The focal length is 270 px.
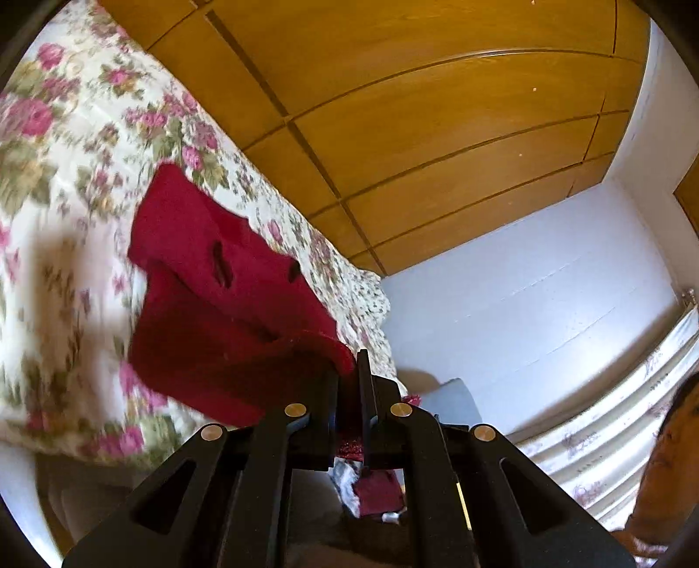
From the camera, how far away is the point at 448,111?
26.70 inches

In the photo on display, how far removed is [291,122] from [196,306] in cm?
57.9

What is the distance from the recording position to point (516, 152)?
0.90 metres

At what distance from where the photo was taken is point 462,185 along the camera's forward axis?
1038 mm

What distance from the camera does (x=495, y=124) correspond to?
2.463ft

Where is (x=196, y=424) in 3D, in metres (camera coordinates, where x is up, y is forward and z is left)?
(-0.130, 0.209, 0.149)

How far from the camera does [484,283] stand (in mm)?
1448

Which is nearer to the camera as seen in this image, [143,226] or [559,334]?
[143,226]

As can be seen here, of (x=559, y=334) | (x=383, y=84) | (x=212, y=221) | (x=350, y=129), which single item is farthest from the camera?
(x=559, y=334)

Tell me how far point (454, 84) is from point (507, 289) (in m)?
1.18

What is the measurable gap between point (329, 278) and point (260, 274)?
497mm

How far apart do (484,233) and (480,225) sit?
0.14m

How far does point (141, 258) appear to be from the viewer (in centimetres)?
20.8

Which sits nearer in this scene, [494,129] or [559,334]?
[494,129]

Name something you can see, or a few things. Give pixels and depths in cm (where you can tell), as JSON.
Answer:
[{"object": "white wall", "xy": [524, 306], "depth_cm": 133.5}, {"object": "dark red knitted garment", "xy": [227, 297], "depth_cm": 32.1}, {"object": "wooden wardrobe", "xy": [437, 109], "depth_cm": 66.7}, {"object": "radiator", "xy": [633, 393]}, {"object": "floral bedspread", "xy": [65, 174]}]

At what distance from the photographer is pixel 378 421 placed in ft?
0.25

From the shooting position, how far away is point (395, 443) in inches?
2.66

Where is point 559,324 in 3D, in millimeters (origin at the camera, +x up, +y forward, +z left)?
(-197, 1235, -1246)
